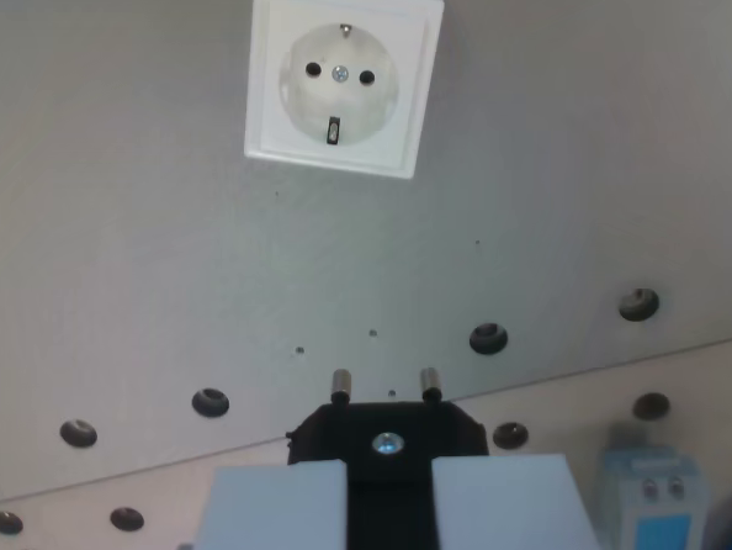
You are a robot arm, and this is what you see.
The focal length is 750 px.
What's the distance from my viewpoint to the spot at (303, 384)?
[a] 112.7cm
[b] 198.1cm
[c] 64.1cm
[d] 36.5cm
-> d
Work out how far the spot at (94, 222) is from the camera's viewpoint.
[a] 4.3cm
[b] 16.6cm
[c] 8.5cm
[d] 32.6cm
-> d
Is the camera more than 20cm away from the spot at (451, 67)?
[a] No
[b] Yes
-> b
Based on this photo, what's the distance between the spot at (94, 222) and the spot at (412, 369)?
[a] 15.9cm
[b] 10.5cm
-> a
